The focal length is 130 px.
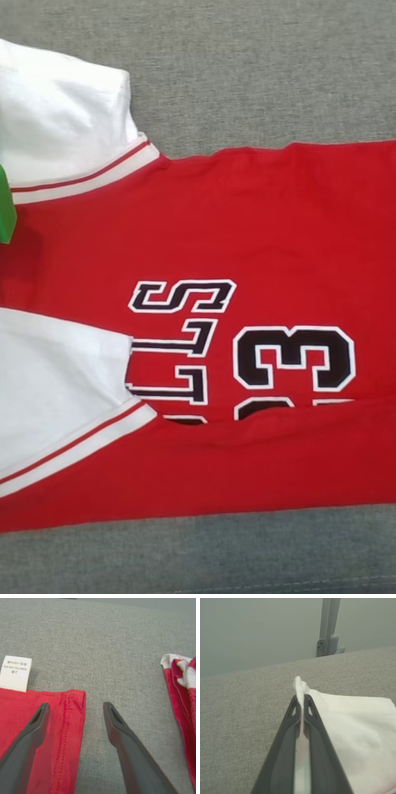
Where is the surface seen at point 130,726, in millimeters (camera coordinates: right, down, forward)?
(29, 28, 129)

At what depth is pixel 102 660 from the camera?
157 millimetres

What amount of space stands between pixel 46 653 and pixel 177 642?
0.173 m

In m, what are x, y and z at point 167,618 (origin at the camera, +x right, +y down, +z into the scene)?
(0.106, -0.120, 0.227)

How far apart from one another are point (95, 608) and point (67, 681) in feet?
0.471

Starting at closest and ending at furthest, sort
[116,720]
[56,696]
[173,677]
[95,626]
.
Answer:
[116,720] → [56,696] → [173,677] → [95,626]

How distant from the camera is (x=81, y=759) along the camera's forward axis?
4.27 inches

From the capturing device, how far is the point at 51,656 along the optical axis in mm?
146

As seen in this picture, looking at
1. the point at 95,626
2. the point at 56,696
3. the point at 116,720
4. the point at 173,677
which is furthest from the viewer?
the point at 95,626

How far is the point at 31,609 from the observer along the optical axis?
18.5 centimetres

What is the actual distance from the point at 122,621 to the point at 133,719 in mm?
146

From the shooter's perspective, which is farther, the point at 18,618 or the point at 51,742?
the point at 18,618

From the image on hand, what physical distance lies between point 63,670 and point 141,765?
11.1 centimetres

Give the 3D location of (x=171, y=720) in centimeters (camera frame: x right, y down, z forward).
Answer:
(6.8, 2.3, 14.0)

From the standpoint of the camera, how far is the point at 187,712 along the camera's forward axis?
0.135 meters

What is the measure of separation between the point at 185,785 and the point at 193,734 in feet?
0.135

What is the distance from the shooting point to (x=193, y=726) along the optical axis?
12.1cm

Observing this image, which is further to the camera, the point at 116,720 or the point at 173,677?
the point at 173,677

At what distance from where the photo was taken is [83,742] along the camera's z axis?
11.4cm

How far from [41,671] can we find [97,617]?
0.405ft

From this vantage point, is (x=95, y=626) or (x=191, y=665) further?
(x=95, y=626)

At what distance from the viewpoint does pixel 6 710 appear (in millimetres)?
107

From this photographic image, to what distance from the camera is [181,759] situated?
12.7 cm
